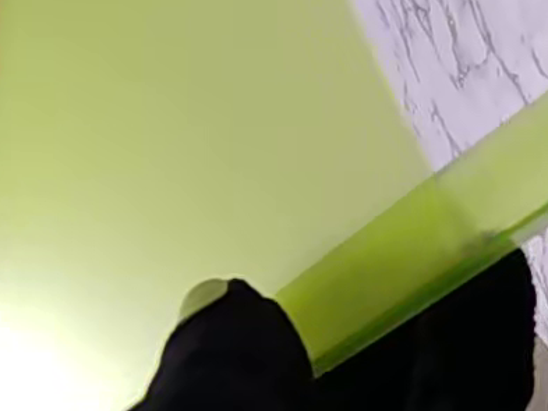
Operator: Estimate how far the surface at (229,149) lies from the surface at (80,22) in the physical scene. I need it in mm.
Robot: 51mm
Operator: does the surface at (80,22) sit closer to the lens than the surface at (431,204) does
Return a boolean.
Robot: False
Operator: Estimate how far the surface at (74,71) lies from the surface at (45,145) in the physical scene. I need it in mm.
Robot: 19mm
